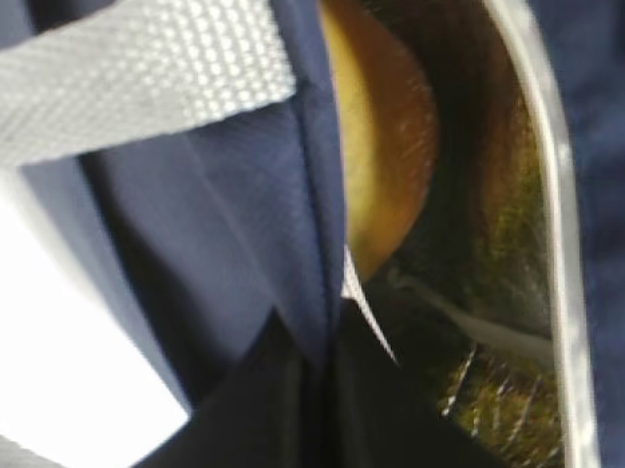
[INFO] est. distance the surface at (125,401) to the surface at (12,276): 0.078 m
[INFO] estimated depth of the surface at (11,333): 0.289 m
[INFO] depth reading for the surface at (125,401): 0.312 m
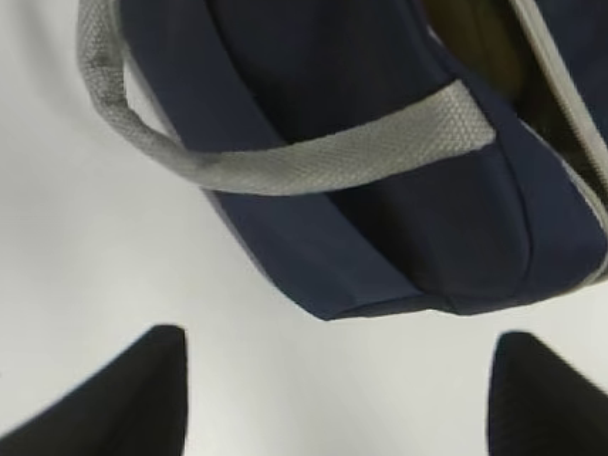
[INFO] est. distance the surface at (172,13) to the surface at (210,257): 0.133 m
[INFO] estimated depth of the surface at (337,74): 0.227 m
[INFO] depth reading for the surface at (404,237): 0.261 m
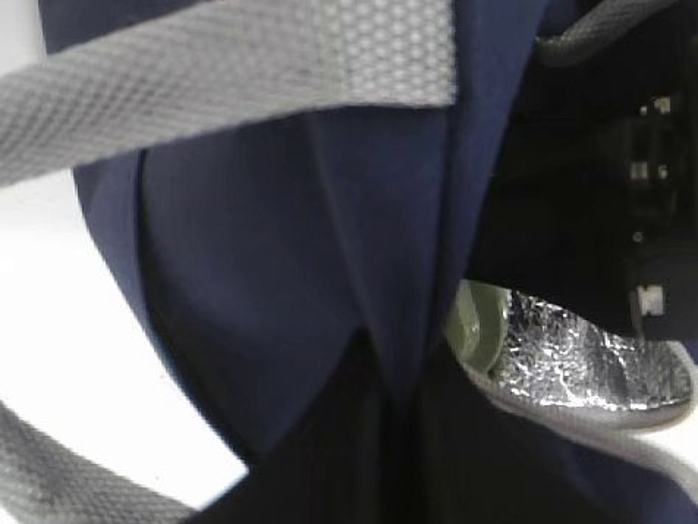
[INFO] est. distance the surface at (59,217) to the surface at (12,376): 0.063 m
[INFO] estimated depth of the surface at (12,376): 0.284 m
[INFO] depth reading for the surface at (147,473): 0.304 m
